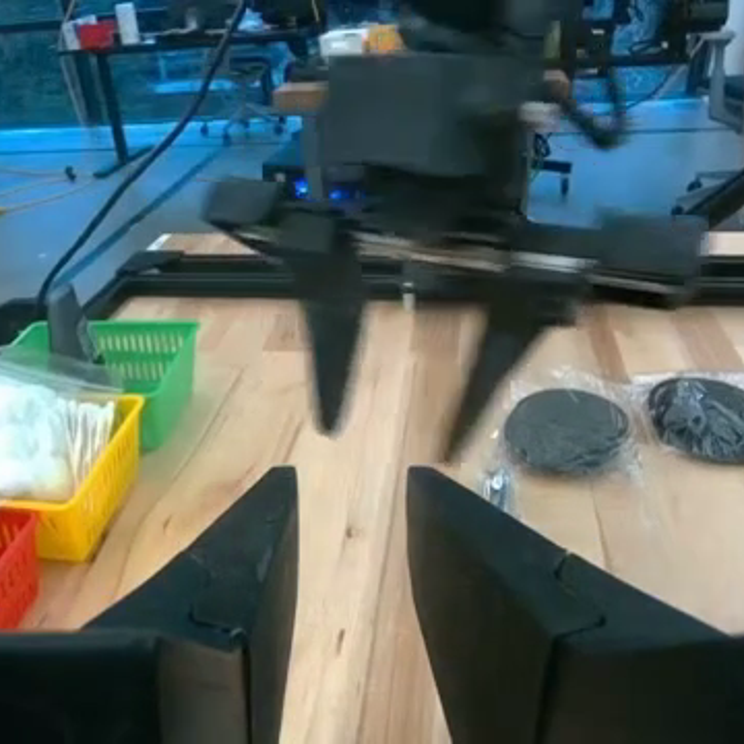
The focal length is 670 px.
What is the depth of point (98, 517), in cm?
41.1
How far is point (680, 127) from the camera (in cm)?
393.0
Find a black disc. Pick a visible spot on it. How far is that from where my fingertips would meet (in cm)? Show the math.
Where the fingertips would meet: pixel (362, 495), depth ~ 11.0 cm
Black disc: pixel (569, 426), depth ~ 46.5 cm
Ahead = object depth - fingertip depth = 46.5 - 11.0 = 35.5 cm
Right of the fingertips ~ 17.7 cm
Down from the fingertips ~ 1.5 cm
Total distance = sqrt(ahead**2 + right**2 + down**2) = sqrt(35.5**2 + 17.7**2 + 1.5**2) = 39.7 cm
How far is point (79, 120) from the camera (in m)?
4.933
